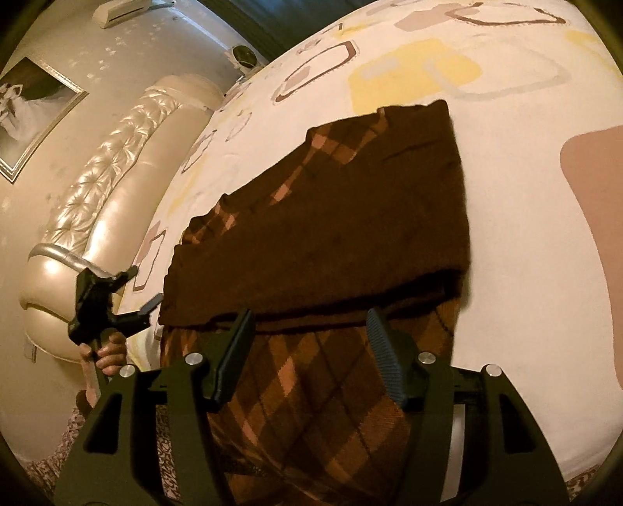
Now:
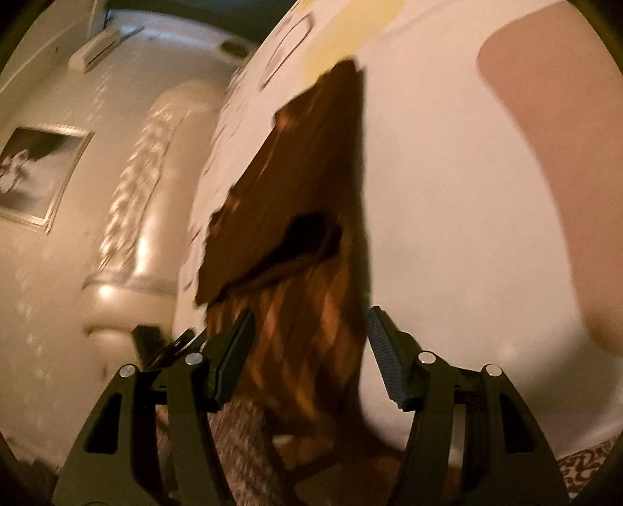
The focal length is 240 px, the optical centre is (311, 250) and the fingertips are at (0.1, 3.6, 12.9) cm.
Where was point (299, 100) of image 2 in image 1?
[348, 124]
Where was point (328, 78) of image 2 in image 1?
[412, 113]
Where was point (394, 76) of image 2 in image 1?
[483, 140]
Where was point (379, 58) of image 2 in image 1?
[463, 115]
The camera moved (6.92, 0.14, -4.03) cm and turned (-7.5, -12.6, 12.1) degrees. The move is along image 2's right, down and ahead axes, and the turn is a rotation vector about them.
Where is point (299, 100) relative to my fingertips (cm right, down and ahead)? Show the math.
Same point in image 1: (348, 124)
Lens distortion: noticeable, but triangulation still works here
Without the rotation = (348, 124) rotated by (7.5, 12.6, -12.1) degrees = (375, 61)
Disparity in x = 375 - 299 = 76 px
Pixels from centre = 375 - 311 = 64 px
Depth = (focal length * move right - pixels from centre * move ahead) / disparity = (240 * 6.92 - 64 * (-4.03)) / 76 = (1660.8 - (-257.92)) / 76 = 1918.72 / 76 = 25.2 cm
Right of the camera ≈ -1.5 cm
Down from the camera ≈ -18.4 cm
Offset = (right, down, depth) - fingertips = (-1.5, -18.4, 25.2) - (0.1, 3.6, 12.9) = (-1.6, -22.0, 12.3) cm
Between the fingers? no
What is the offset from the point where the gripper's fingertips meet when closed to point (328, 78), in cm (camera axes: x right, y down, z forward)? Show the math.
Same point in image 1: (412, 113)
Lens distortion: too large to triangulate
Estimated depth ≈ 19.1 cm
Right of the camera ≈ 1.7 cm
Down from the camera ≈ -17.0 cm
Offset = (right, down, depth) - fingertips = (1.7, -17.0, 19.1) - (0.1, 3.6, 12.9) = (1.6, -20.6, 6.2) cm
Between the fingers? no
